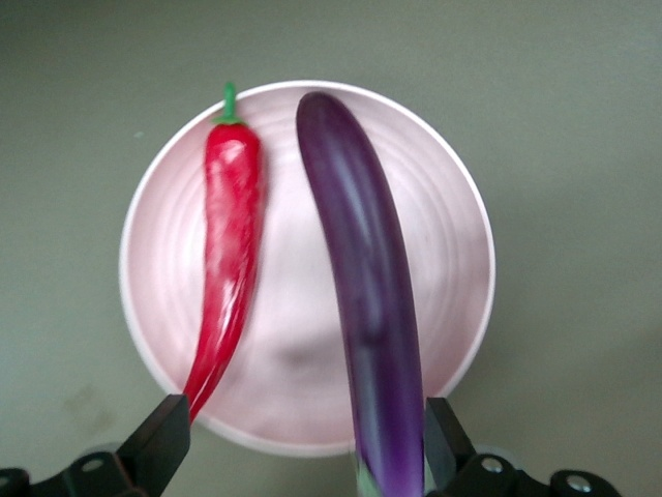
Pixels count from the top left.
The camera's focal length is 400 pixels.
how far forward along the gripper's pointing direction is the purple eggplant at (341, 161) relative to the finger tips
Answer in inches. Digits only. 1.2
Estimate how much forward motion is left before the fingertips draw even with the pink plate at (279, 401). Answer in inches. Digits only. 2.6
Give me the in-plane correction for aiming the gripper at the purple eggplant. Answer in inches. right 0.5 and up 4.0
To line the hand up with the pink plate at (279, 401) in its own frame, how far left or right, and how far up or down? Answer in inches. left 0.8 and down 1.2
